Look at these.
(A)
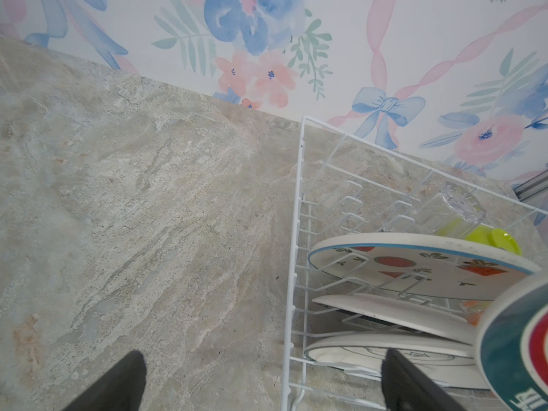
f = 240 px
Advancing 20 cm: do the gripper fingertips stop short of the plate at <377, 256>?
no
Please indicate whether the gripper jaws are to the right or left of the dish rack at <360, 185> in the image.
left
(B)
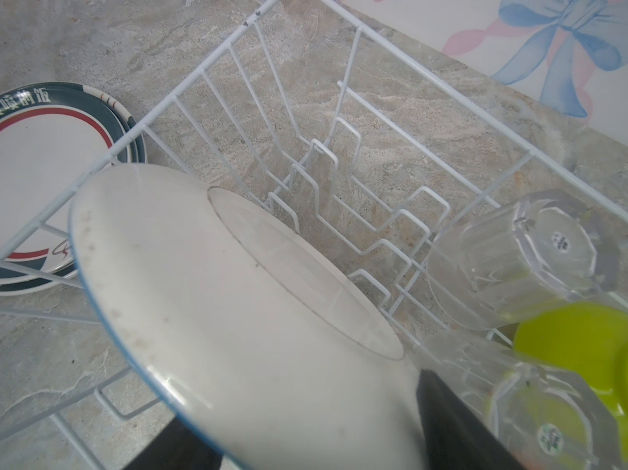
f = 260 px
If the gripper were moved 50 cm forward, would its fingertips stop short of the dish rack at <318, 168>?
no
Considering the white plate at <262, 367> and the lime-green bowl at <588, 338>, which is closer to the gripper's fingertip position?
the white plate
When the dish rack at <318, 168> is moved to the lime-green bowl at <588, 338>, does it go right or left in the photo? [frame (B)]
right
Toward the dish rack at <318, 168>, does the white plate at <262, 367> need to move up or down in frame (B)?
up
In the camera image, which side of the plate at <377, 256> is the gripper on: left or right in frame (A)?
left
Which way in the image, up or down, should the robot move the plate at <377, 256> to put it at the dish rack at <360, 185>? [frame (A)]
up
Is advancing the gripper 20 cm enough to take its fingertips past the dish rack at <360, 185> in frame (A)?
no
